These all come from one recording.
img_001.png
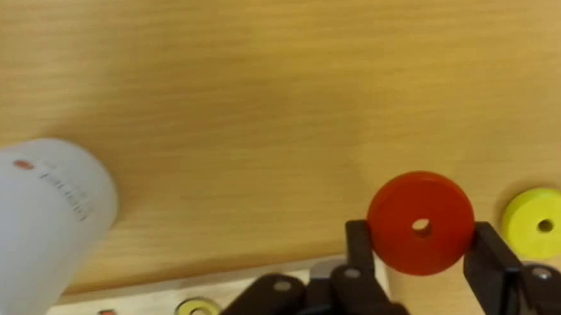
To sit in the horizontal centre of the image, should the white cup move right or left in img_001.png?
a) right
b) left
a) right

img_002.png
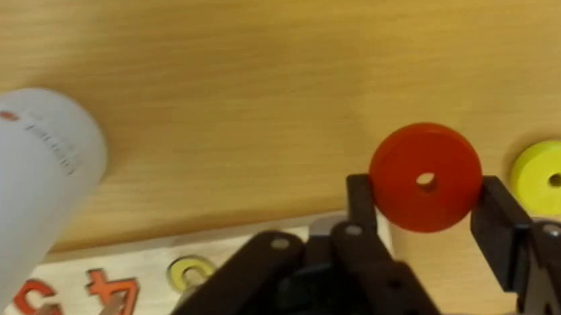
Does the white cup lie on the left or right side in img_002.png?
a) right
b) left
b) left

